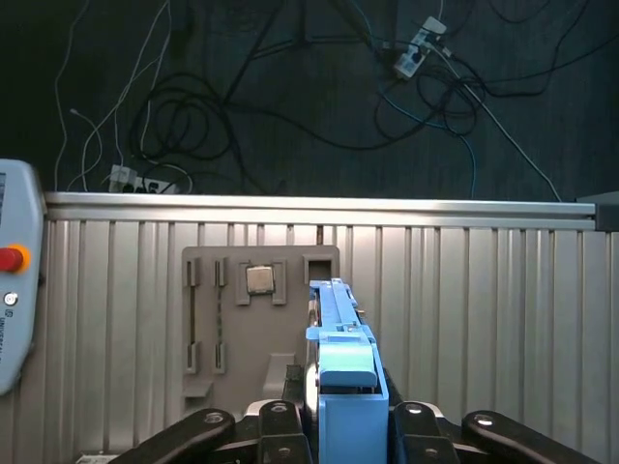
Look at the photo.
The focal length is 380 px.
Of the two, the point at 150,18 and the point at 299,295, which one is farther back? Farther: the point at 150,18
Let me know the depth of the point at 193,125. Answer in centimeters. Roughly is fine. The camera is 135 centimetres from the point at 193,125.
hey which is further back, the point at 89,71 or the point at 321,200 It's the point at 89,71.
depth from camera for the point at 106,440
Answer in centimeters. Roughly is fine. 50 centimetres from the camera.
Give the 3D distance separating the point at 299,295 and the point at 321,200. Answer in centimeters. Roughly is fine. Best guess: 13 centimetres.
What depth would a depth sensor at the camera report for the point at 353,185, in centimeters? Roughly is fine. Roughly 137 centimetres from the viewpoint.
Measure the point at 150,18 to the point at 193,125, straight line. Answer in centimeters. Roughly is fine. 41 centimetres or so.
